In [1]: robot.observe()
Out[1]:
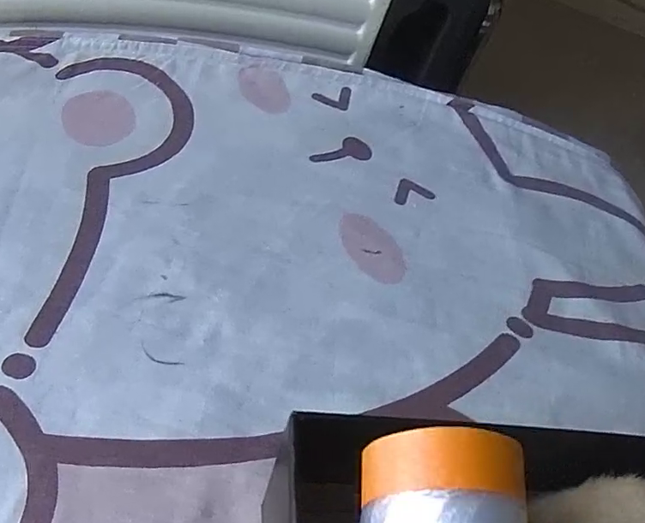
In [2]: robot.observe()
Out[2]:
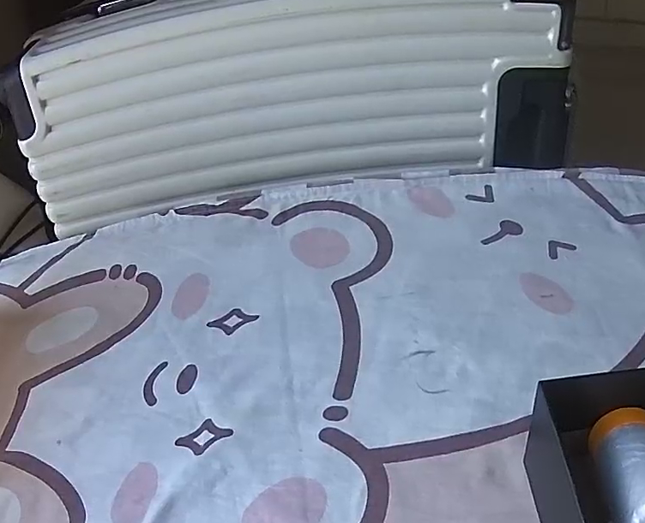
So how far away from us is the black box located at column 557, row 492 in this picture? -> 268 mm
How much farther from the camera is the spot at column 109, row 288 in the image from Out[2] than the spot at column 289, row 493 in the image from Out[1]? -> 368 mm
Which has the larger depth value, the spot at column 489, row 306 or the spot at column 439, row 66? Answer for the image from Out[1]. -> The spot at column 439, row 66
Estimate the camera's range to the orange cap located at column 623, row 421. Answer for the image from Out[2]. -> 295 mm
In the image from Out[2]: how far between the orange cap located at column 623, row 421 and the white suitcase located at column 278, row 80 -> 380 mm
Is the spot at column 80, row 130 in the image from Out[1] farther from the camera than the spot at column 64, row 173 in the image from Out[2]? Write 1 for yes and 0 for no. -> 0
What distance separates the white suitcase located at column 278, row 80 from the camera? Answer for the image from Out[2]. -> 525 mm
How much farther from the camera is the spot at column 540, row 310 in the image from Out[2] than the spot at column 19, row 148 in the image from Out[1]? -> 99 mm
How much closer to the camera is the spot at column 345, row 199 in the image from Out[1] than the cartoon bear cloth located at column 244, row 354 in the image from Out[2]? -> 86 mm
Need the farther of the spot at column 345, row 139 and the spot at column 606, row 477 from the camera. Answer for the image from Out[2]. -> The spot at column 345, row 139
